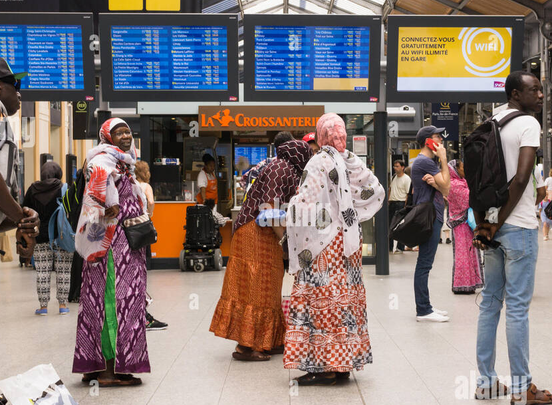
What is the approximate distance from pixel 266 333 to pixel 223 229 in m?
7.62

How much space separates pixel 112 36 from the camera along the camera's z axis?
35.1 feet

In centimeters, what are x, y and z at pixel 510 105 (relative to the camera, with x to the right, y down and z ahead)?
(128, -53, 435)

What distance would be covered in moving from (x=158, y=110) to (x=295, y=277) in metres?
8.38

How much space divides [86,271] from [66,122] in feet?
83.5

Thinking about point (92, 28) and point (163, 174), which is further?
point (163, 174)

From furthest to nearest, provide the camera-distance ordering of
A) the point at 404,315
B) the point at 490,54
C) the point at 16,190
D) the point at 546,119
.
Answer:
1. the point at 546,119
2. the point at 490,54
3. the point at 404,315
4. the point at 16,190

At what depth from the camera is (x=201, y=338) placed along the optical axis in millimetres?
6491

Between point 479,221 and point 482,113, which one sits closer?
point 479,221

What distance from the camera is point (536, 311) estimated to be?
764 cm

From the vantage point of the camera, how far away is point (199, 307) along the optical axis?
8.24m

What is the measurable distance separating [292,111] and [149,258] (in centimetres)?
314

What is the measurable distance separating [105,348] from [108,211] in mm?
857

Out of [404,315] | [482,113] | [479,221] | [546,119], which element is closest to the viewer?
[479,221]

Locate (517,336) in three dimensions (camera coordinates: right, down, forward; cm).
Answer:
(129, 72, 417)

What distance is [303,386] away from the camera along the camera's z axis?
15.8 feet

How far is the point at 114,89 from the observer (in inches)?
426

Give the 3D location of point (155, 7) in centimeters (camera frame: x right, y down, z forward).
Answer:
(-188, -304, 1265)

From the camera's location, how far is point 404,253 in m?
16.2

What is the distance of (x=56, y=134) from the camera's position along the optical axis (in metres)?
28.8

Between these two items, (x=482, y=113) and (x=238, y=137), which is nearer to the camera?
(x=238, y=137)

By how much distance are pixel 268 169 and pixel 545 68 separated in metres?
18.6

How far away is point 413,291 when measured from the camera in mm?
9597
